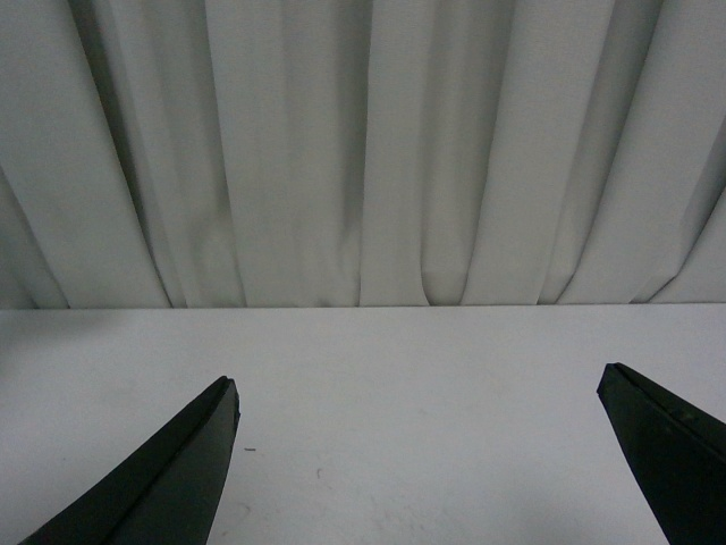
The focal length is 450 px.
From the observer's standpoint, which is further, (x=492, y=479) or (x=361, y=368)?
(x=361, y=368)

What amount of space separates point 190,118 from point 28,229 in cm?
25.8

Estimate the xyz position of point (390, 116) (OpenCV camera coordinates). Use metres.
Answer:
(0.026, -0.155, 0.432)

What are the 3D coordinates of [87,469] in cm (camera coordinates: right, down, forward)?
(-24.4, 17.0, 39.6)

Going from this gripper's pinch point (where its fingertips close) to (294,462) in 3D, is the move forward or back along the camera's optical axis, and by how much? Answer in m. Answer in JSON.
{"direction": "forward", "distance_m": 0.297}

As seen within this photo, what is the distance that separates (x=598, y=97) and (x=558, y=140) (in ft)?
0.194

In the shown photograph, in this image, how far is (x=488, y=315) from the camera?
1.922 ft

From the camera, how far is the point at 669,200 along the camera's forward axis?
1.590 ft

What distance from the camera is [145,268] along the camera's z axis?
562 mm

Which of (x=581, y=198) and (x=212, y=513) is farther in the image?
(x=581, y=198)

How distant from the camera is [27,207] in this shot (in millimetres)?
504

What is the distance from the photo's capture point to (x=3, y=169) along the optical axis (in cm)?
47.7

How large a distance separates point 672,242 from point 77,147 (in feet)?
2.229

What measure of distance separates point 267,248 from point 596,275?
1.334 feet

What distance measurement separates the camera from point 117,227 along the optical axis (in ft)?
1.721

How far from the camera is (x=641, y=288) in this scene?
0.581 meters

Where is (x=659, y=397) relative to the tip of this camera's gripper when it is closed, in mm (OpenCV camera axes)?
(47, 0, -18)

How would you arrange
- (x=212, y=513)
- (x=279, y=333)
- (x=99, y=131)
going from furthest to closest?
(x=279, y=333) → (x=99, y=131) → (x=212, y=513)

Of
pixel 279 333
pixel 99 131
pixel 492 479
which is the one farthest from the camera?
pixel 279 333

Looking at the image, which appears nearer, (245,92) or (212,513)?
(212,513)

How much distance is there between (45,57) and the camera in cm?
41.2

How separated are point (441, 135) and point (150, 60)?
11.40 inches

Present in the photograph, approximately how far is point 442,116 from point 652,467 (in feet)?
1.380

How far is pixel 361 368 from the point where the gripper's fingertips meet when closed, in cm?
41.1

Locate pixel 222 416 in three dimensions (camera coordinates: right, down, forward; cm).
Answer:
(-2.9, 2.8, 9.2)

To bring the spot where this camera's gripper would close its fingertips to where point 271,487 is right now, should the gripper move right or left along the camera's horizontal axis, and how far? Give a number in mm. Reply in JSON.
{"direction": "left", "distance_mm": 85}

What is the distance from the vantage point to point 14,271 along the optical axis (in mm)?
576
